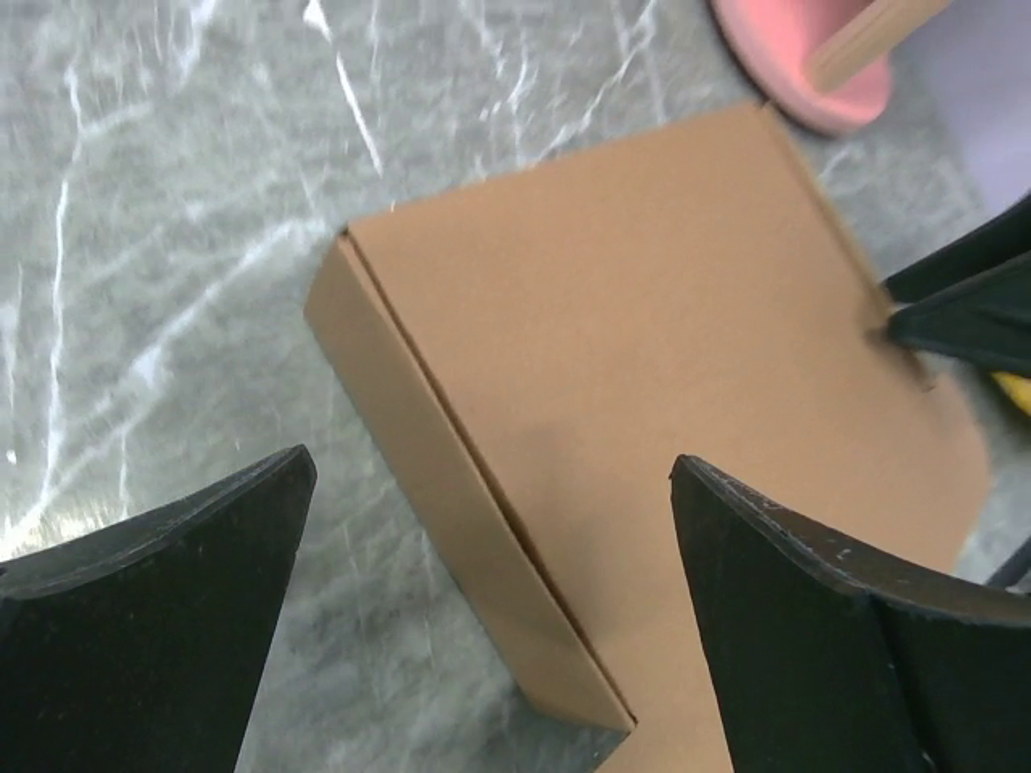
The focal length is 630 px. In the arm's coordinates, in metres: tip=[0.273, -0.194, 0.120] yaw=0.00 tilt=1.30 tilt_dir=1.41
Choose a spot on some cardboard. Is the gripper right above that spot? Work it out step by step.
Cardboard: pixel (564, 326)
Spot straight below the gripper: (362, 528)
Offset right in the image ~ 0.046 m
Offset up in the image ~ 0.066 m
Image right, in the arm's axes = (cos(yaw), sin(yaw)) = (cos(0.00), sin(0.00)) = (1.000, 0.000)
Image up, in the arm's axes = (-sin(yaw), cos(yaw)) = (0.000, 1.000)
Move = offset right * image right + offset up * image up = 0.046 * (1.000, 0.000) + 0.066 * (0.000, 1.000) = (0.046, 0.066) m
New position = tip + move = (0.273, -0.194) + (0.046, 0.066) = (0.319, -0.128) m
Length of the move = sqrt(0.046**2 + 0.066**2) = 0.080 m
Lined up (within 0.02 m)? 0.080 >= 0.02, so no
